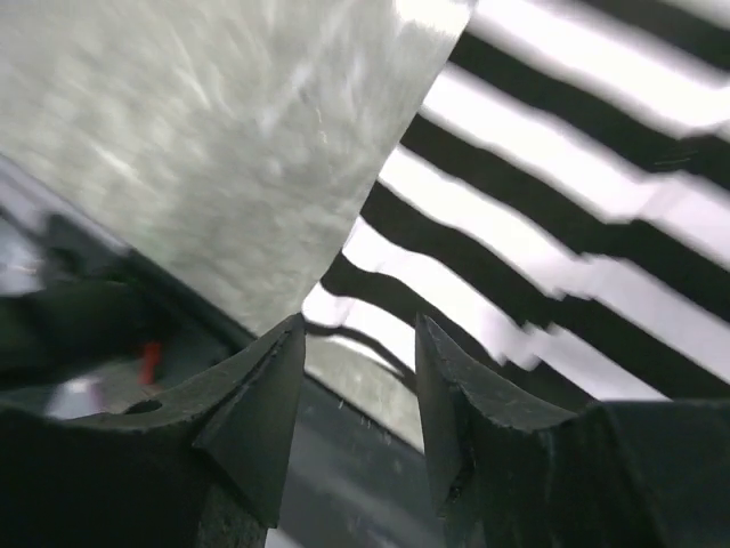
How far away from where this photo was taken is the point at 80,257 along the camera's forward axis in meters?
0.328

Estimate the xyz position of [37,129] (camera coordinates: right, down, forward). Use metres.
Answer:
(-0.255, -0.107, 0.335)

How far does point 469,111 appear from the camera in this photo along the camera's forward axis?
200mm

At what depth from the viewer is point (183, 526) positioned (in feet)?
0.210

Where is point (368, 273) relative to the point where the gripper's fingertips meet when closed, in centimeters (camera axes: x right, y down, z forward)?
(0.3, -1.8, 9.0)

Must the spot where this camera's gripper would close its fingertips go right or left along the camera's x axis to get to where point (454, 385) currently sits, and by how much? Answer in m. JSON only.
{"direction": "right", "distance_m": 0.021}

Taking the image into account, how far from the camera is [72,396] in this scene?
38.5 centimetres

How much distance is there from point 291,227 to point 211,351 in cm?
10.3

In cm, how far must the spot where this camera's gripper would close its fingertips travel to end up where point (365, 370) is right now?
11.1

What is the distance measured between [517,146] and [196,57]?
0.190 m

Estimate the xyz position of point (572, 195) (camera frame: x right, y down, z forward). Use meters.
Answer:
(0.084, -0.032, 0.189)

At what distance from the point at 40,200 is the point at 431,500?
35.9 cm

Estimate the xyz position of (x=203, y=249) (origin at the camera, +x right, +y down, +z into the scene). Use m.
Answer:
(-0.110, -0.014, 0.288)

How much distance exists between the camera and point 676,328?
0.603 feet

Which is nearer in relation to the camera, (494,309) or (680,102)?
(680,102)

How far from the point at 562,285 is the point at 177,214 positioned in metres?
0.236

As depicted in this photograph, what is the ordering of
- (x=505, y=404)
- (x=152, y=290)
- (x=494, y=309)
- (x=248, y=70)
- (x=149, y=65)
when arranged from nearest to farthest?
(x=505, y=404)
(x=494, y=309)
(x=248, y=70)
(x=149, y=65)
(x=152, y=290)

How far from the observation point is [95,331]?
0.277m

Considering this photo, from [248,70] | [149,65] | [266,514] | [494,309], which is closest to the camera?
[266,514]

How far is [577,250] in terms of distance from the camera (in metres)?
0.193

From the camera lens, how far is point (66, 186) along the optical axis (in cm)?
33.5

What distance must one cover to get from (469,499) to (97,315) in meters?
0.286

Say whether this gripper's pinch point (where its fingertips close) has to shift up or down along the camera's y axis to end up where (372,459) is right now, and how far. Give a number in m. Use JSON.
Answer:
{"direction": "down", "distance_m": 0.092}

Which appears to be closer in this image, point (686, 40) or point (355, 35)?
point (686, 40)

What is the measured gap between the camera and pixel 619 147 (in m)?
0.178

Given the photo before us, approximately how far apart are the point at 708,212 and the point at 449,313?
114 mm
